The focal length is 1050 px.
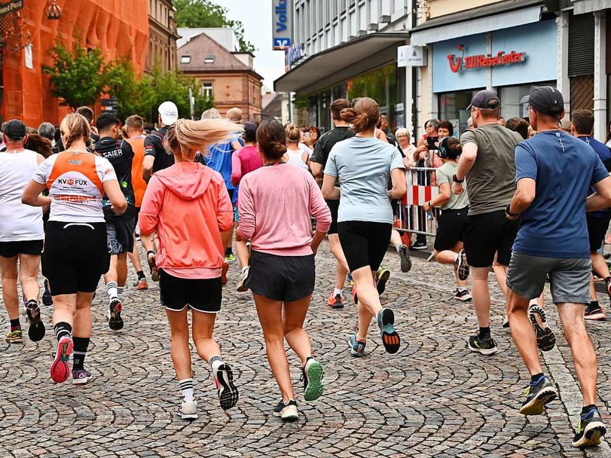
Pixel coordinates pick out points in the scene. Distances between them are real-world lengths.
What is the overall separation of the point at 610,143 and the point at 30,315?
7968mm

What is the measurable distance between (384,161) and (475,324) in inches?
89.9

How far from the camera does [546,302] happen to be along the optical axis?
11031 mm

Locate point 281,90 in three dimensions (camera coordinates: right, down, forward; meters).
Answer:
(-1.15, -6.58, 50.00)

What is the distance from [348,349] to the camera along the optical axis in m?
8.61

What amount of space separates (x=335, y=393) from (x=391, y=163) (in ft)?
6.53

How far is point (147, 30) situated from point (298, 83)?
31477 mm

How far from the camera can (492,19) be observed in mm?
21953

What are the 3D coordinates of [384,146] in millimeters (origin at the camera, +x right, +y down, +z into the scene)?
(617, -645, 8211)

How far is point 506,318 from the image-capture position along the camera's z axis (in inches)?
380

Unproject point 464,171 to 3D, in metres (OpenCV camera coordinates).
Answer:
(1.20, -0.43, 7.95)

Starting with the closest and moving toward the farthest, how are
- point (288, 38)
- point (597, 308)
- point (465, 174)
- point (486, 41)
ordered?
point (465, 174), point (597, 308), point (486, 41), point (288, 38)

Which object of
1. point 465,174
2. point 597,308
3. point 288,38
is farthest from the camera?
point 288,38

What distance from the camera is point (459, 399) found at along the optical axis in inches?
268

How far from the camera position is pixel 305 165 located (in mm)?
12461

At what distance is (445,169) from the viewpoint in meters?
10.7

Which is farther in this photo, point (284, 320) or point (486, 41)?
point (486, 41)

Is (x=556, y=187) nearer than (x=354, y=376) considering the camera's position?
Yes

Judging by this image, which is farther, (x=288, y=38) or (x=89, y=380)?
(x=288, y=38)

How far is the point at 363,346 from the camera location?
836cm

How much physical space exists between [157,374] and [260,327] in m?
2.24

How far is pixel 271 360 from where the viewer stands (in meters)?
6.49

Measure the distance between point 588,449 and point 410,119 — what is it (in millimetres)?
22763
